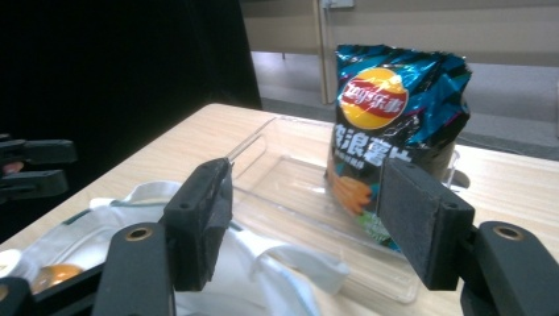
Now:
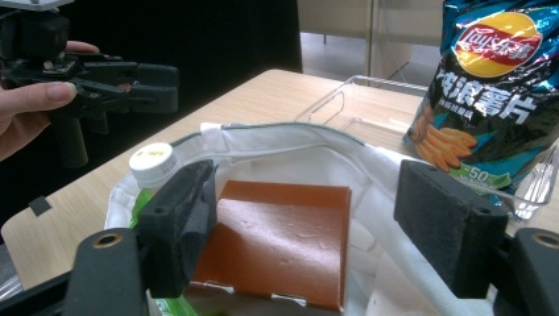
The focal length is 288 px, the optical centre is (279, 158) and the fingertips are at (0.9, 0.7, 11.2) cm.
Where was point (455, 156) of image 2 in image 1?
[357, 203]
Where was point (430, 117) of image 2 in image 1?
[333, 165]
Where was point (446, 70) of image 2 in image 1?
[336, 121]
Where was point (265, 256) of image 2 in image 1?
out of view
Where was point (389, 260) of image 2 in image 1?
out of view
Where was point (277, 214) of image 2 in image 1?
out of view
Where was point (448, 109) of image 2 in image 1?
[343, 160]
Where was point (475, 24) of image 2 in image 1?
[355, 77]
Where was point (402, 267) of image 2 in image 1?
out of view
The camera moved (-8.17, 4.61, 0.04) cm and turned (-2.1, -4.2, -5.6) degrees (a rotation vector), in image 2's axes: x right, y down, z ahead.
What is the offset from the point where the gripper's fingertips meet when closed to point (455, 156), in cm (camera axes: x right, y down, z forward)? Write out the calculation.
Match in image 1: (357, 203)
Lens distortion: small
Without the rotation = (357, 203) rotated by (2.1, 4.2, 5.6) degrees = (375, 202)
Parallax in x = 375 − 455 = -80 px
Pixels from centre = 375 − 279 = 96 px
Depth = (focal length × move right − pixels from centre × move ahead) / parallax = (288 × (-8.17) − 96 × 0.04) / (-80) = (-2352.96 − 3.84) / (-80) = -2356.8 / (-80) = 29.5 cm
Right of the camera ≈ 18.3 cm
Down from the camera ≈ -0.3 cm
From the fingertips = (right, down, depth) − fingertips = (18.3, -0.3, 29.5) − (0.9, 0.7, 11.2) = (17.4, -1.0, 18.3) cm
Between the fingers? no
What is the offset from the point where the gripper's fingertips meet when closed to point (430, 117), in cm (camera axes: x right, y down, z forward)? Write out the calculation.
Match in image 1: (333, 165)
Lens distortion: small
Without the rotation = (333, 165) rotated by (2.1, 4.2, 5.6) degrees = (355, 161)
Parallax in x = 355 − 430 = -75 px
Pixels from centre = 355 − 279 = 76 px
Depth = (focal length × move right − pixels from centre × move ahead) / parallax = (288 × (-8.17) − 76 × 0.04) / (-75) = (-2352.96 − 3.04) / (-75) = -2356 / (-75) = 31.4 cm
Right of the camera ≈ 16.7 cm
Down from the camera ≈ -4.5 cm
From the fingertips = (right, down, depth) − fingertips = (16.7, -4.5, 31.4) − (0.9, 0.7, 11.2) = (15.8, -5.2, 20.2) cm
Between the fingers? no
